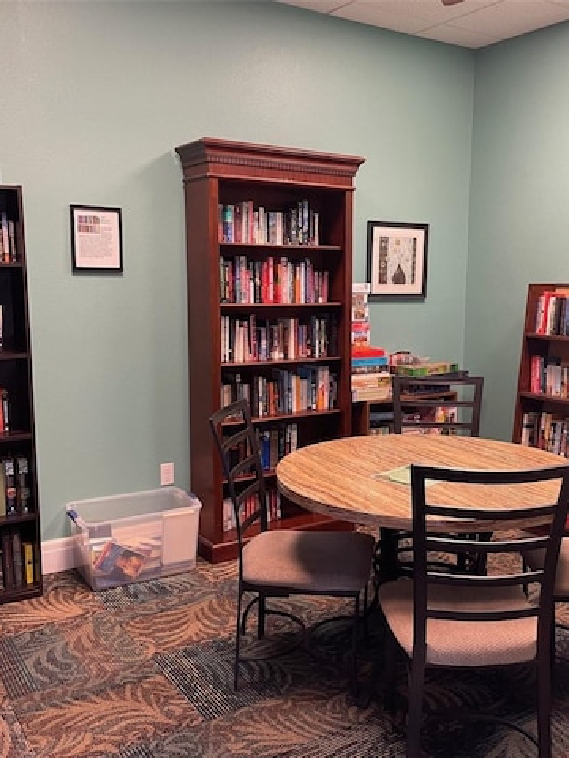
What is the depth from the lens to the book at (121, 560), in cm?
341.2
